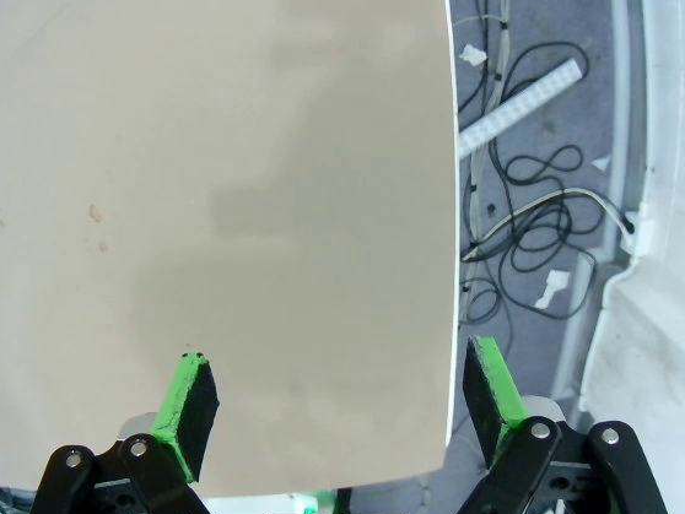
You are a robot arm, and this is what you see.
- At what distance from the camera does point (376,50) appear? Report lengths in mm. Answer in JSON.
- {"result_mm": 228}
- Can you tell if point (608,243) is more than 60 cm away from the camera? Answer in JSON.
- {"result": true}
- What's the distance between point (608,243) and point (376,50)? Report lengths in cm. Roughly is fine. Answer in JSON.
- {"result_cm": 144}
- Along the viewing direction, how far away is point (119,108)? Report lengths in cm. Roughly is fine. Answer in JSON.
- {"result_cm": 22}
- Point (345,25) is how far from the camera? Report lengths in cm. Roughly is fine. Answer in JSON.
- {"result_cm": 22}
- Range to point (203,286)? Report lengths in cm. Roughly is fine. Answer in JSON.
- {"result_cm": 28}
